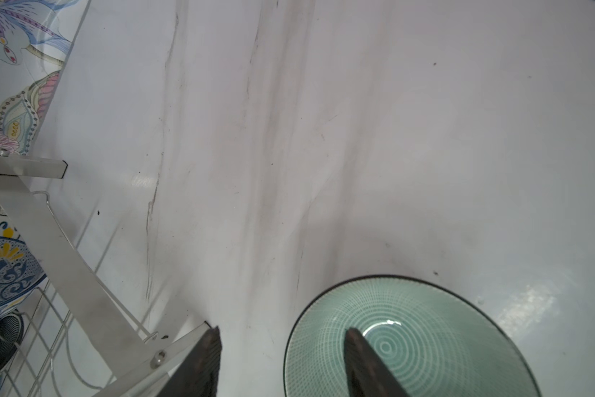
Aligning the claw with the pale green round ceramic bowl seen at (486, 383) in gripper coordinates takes 10.4 centimeters right and 4.1 centimeters down.
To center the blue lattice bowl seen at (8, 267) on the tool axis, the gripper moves 23.4 centimeters left and 5.4 centimeters down.
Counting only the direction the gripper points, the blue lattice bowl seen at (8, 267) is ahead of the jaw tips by 10.5 centimeters.
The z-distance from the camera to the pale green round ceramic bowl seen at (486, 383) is 12.0 centimeters.
